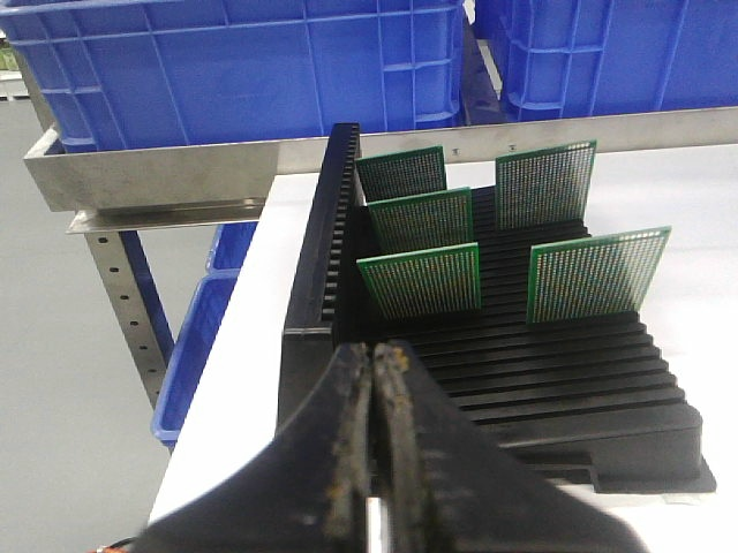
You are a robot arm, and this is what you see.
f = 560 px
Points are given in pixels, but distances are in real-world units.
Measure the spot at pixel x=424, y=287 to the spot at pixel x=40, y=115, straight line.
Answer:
roughly 62.6 centimeters
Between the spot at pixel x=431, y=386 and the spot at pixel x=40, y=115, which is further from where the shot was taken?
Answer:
the spot at pixel x=40, y=115
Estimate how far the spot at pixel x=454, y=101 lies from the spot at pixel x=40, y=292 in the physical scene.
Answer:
roughly 168.5 centimeters
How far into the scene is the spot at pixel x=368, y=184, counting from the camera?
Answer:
roughly 39.7 centimeters
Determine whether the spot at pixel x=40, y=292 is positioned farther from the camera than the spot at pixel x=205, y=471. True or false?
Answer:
true
